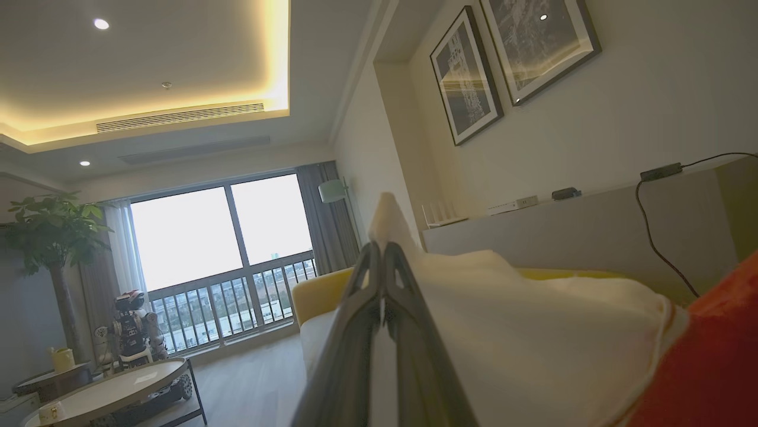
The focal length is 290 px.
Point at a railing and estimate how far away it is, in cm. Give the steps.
Position in the image: (211, 304)
Edge pixels: (229, 272), (245, 333)
Span in the image = sqrt((245 - 229)^2 + (333 - 272)^2) = 63 px
True span: about 78.6 cm
Distance = focal length * true span / span in the image = 290 * 78.6 / 63 = 361.8 cm
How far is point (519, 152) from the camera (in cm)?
141.4
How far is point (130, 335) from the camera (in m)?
2.155
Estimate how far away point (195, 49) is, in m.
2.069
